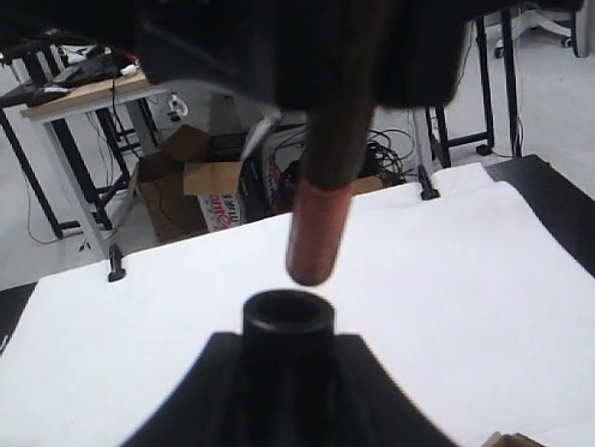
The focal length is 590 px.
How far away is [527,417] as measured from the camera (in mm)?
427

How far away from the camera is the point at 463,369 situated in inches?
18.88

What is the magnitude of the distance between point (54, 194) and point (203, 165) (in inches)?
45.42

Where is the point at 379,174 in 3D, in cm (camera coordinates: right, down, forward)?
(29.6, -17.6, 212.6)

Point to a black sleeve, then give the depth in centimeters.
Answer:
[286,391], 10.4 centimeters

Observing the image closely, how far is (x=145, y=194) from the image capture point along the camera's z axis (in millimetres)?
2323

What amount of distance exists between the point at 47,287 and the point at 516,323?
56.9cm

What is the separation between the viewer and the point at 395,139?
2791mm

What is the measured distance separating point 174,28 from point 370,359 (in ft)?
0.239

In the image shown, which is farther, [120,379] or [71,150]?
[71,150]

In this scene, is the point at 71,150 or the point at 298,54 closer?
the point at 298,54

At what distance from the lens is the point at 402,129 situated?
287.0 centimetres

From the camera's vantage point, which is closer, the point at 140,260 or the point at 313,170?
the point at 313,170

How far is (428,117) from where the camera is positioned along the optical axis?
7.033 feet

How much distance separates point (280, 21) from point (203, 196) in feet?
7.034

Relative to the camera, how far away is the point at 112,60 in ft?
6.491

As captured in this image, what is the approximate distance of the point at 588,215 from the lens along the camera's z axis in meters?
0.619

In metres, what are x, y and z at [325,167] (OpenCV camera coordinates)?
(0.004, -0.009, 0.091)
